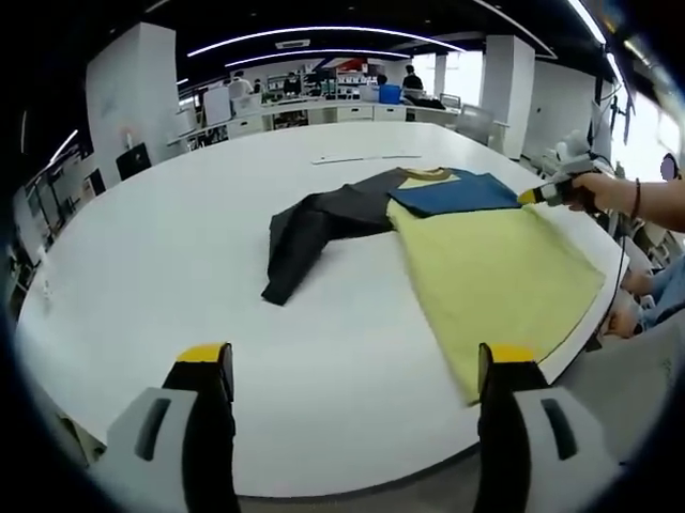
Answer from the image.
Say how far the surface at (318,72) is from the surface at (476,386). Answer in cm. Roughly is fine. 640 cm
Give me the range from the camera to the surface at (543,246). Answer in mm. 277 mm
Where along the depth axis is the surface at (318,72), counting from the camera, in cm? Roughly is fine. 437 cm
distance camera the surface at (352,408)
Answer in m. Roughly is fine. 0.14 m
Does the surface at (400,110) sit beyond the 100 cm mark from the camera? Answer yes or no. yes
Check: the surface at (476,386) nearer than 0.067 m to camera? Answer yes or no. no
